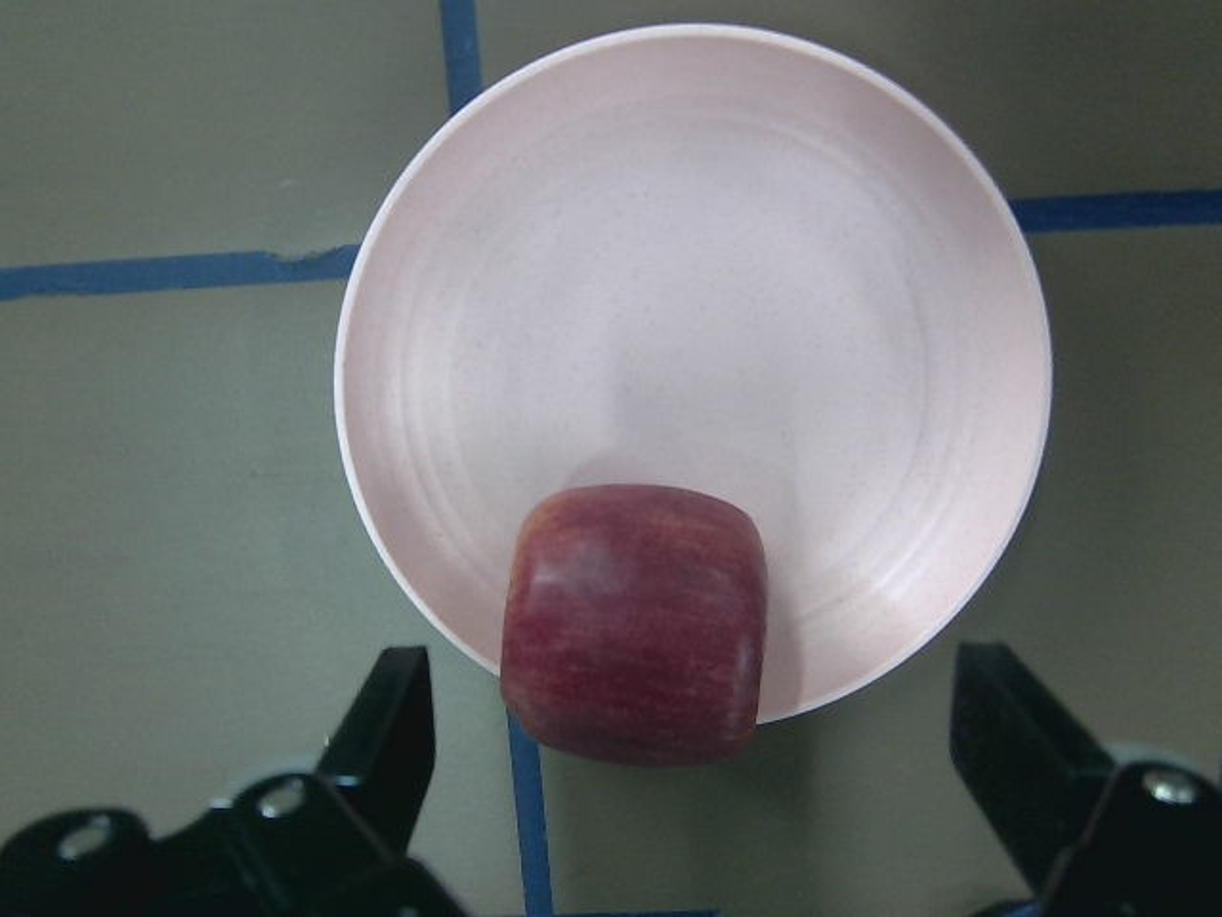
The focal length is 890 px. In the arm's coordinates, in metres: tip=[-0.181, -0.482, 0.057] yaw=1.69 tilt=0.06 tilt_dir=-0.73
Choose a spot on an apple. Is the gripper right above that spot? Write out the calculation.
Apple: at (638, 581)
Going straight down, the gripper lands at: (689, 578)
Offset right in the image ≈ -0.012 m
Offset up in the image ≈ 0.000 m
Image right, in the arm's axes = (cos(yaw), sin(yaw)) = (cos(1.69), sin(1.69)) = (-0.119, 0.993)
Image up, in the arm's axes = (-sin(yaw), cos(yaw)) = (-0.993, -0.119)
Move = offset right × image right + offset up × image up = -0.012 × (-0.119, 0.993) + 0.000 × (-0.993, -0.119) = (0.001, -0.012) m
New position = tip + move = (-0.181, -0.482) + (0.001, -0.012) = (-0.180, -0.494) m
Length of the move = √(0.001² + (-0.012)²) = 0.012 m
Lined up (within 0.02 m)? 0.012 < 0.02, so yes
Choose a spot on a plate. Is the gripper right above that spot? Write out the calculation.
Plate: at (697, 258)
Going straight down, the gripper lands at: (689, 578)
Offset right in the image ≈ 0.002 m
Offset up in the image ≈ 0.069 m
Image right, in the arm's axes = (cos(yaw), sin(yaw)) = (cos(1.69), sin(1.69)) = (-0.119, 0.993)
Image up, in the arm's axes = (-sin(yaw), cos(yaw)) = (-0.993, -0.119)
Move = offset right × image right + offset up × image up = 0.002 × (-0.119, 0.993) + 0.069 × (-0.993, -0.119) = (-0.069, -0.006) m
New position = tip + move = (-0.181, -0.482) + (-0.069, -0.006) = (-0.250, -0.488) m
Length of the move = √((-0.069)² + (-0.006)²) = 0.069 m
Lined up (within 0.02 m)? 0.069 ≥ 0.02, so no
